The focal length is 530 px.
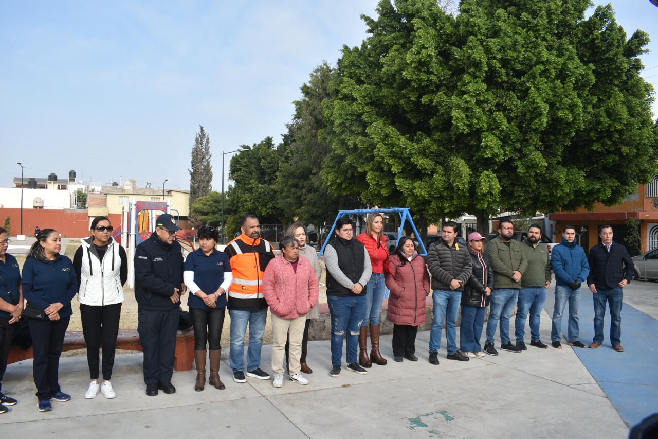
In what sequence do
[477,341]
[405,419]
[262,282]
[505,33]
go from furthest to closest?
1. [505,33]
2. [477,341]
3. [262,282]
4. [405,419]

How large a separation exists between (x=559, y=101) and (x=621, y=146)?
2927mm

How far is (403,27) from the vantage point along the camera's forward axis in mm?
20516

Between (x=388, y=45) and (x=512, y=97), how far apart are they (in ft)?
18.6

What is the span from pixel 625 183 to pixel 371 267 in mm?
16009

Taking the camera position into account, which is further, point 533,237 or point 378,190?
point 378,190

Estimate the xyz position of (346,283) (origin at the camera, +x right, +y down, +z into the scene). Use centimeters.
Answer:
(20, 74, 609)

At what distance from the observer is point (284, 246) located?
5.75 metres

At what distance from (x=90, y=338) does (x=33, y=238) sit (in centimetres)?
5151

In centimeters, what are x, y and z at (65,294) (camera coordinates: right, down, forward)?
(-251, 72, 504)

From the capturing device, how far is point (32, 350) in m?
5.45

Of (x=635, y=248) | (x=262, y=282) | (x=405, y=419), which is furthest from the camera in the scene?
(x=635, y=248)

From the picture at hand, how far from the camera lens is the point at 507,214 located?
135ft

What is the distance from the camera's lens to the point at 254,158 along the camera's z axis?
45.0 m

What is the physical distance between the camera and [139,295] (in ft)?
17.4

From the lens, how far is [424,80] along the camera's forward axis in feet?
57.8

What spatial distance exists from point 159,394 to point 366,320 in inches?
100.0

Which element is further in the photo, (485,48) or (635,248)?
(635,248)

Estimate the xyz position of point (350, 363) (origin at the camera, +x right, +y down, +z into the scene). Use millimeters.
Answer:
(256, 1721, 6348)

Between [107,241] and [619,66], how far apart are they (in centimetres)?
1817

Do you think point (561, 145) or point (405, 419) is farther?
point (561, 145)

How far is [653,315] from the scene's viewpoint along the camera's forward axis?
10648 millimetres

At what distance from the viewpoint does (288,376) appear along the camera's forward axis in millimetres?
6098
